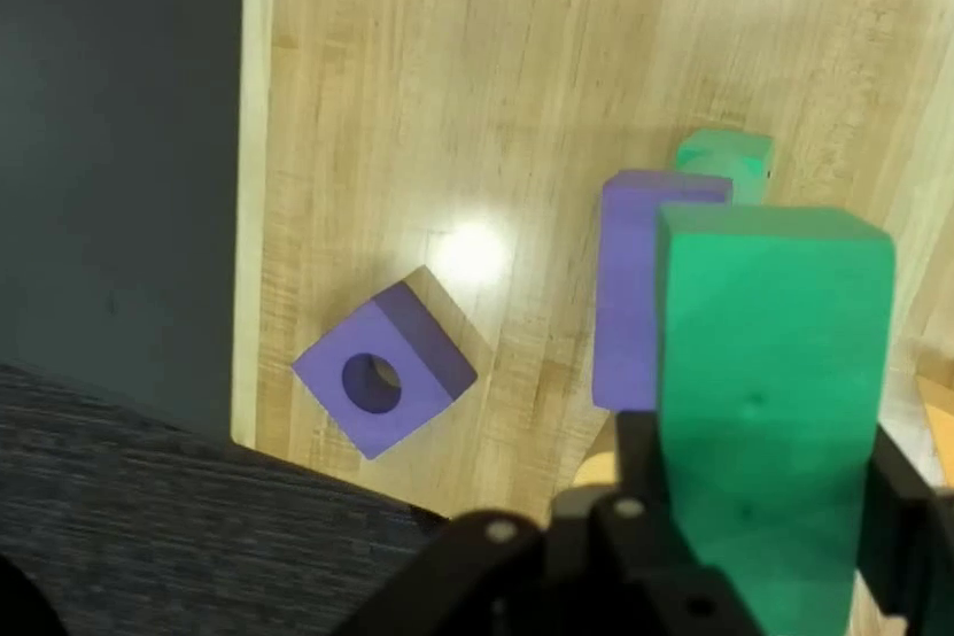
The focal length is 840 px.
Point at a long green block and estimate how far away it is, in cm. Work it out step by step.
Location: (720, 152)
Endpoints: (677, 156), (769, 174)
Apparent size = sqrt((769 - 677)^2 + (174 - 156)^2) = 94 px
True size: about 4.4 cm
Distance from the camera = focal length * true size / apparent size = 840 * 4.4 / 94 = 39.3 cm
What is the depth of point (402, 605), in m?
0.100
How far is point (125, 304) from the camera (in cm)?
185.6
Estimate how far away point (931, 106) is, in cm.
39.2
